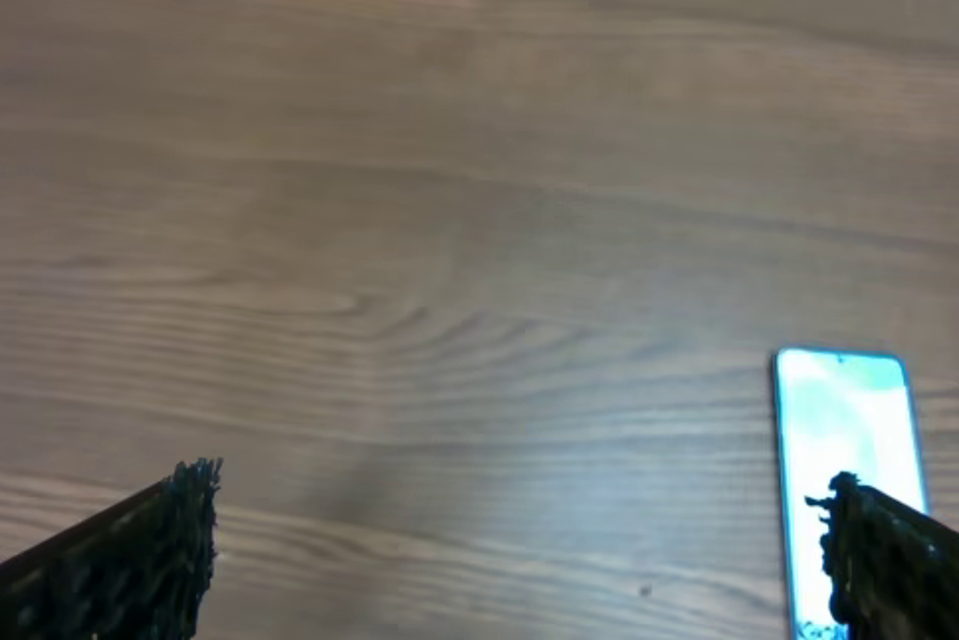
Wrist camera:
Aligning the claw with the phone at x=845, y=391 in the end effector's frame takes 0.177m to the right and 0.138m down.
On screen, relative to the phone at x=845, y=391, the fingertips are lower.
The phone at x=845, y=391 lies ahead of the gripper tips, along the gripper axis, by 0.224m.
